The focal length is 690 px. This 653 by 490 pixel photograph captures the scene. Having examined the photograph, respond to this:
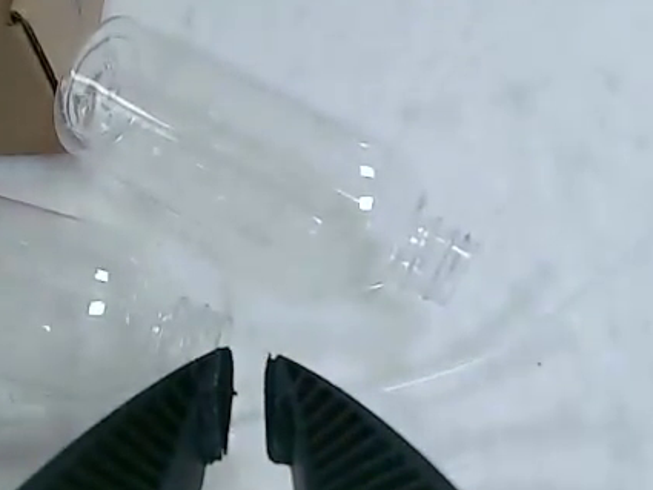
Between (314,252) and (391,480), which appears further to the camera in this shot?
(314,252)

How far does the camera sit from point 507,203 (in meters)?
0.202

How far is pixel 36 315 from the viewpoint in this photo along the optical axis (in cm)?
18.0

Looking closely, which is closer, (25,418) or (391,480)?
(391,480)

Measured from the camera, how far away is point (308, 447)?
11.1cm

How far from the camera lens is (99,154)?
205 mm

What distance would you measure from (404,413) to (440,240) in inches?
2.00

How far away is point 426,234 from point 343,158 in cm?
3.4

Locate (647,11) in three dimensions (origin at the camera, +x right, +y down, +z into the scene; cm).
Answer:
(10.5, -7.6, 24.0)

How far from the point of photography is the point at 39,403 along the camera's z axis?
0.168 meters

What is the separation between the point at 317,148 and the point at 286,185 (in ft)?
0.052

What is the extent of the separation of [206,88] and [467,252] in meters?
0.095

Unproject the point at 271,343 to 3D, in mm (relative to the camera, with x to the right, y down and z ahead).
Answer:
(-14, 26, 179)

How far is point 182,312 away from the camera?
18.2cm

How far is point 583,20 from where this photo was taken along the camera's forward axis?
237 millimetres

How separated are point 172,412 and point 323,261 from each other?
8.1cm

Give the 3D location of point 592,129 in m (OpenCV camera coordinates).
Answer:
(0.079, -0.034, 0.216)

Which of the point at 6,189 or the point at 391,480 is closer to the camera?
the point at 391,480

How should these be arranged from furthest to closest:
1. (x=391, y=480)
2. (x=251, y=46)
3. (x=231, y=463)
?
1. (x=251, y=46)
2. (x=231, y=463)
3. (x=391, y=480)

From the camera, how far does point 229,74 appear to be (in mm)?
220

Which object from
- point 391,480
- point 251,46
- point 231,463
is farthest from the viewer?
point 251,46

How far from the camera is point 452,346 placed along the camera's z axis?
181 millimetres
